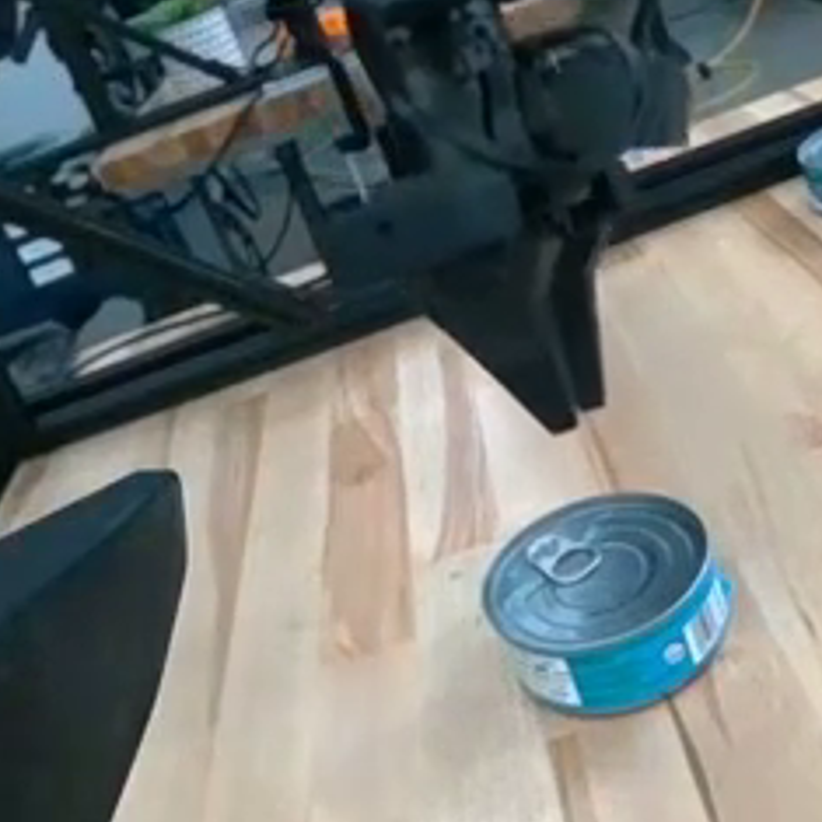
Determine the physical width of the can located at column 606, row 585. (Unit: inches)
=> 3.0 inches.
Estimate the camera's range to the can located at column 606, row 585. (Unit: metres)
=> 0.407 metres.
